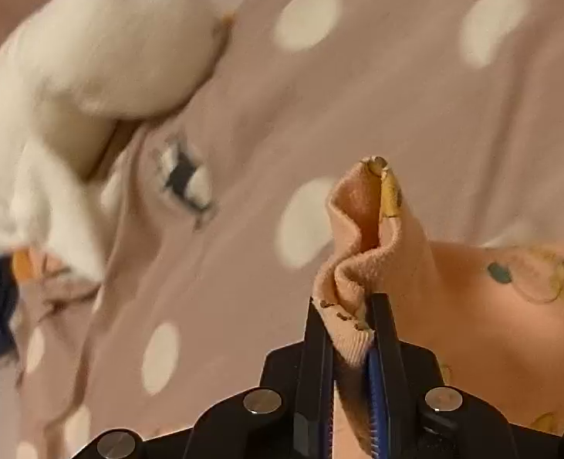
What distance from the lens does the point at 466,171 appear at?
254 millimetres

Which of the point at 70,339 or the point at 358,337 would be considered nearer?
the point at 358,337

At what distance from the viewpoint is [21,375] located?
0.60m

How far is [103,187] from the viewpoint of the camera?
1.625 feet

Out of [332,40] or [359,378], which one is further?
[332,40]

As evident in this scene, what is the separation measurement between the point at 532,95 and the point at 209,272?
0.30 m

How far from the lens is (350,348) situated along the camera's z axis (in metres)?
0.10

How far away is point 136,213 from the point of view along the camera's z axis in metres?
0.49

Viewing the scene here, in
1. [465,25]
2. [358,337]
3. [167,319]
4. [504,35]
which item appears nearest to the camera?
[358,337]

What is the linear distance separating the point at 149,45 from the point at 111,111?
76 mm

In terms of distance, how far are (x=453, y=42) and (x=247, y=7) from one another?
0.776ft

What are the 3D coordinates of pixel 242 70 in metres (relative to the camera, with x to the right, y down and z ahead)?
(-0.038, -0.141, 0.412)

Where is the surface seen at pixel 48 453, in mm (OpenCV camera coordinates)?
(-298, 281, 500)

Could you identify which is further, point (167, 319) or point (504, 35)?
point (167, 319)

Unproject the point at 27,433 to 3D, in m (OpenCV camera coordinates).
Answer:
(-0.373, 0.296, 0.572)

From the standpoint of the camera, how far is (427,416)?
2.93 inches

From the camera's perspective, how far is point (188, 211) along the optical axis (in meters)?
0.47

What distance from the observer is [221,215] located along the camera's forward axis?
1.427ft

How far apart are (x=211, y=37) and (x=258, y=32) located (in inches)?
2.76

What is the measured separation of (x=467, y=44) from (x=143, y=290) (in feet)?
1.28

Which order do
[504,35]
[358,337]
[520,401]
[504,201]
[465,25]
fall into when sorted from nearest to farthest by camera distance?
[358,337] → [520,401] → [504,201] → [504,35] → [465,25]

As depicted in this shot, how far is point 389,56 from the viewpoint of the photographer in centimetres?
33.0

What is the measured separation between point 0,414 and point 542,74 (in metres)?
0.98
